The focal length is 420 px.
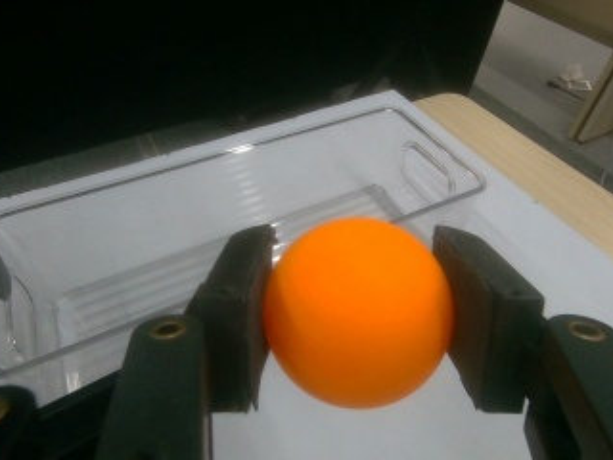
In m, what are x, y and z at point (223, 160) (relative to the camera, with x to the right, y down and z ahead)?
(-0.051, -0.043, 0.259)

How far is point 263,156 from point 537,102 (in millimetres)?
1901

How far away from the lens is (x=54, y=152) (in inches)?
47.38

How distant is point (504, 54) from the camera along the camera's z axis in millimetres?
2097

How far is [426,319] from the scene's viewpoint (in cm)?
6.9

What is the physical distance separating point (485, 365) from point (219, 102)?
1397mm

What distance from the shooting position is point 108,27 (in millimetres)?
1016

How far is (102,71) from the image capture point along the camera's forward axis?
1.095 meters

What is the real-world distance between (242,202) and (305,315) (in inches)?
9.24

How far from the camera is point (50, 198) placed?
0.225 meters

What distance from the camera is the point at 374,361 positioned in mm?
67

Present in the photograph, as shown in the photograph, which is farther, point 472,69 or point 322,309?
point 472,69

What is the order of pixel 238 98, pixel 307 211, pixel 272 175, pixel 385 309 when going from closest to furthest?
pixel 385 309 → pixel 272 175 → pixel 307 211 → pixel 238 98

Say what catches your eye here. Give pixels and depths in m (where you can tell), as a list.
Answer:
- clear plastic tray (445, 177)
- orange ball (357, 309): 0.066 m

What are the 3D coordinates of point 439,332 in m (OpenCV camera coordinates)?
(0.023, 0.018, 0.071)

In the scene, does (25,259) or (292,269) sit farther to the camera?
(25,259)

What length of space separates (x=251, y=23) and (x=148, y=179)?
1117 millimetres

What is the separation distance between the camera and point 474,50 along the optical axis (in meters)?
1.197
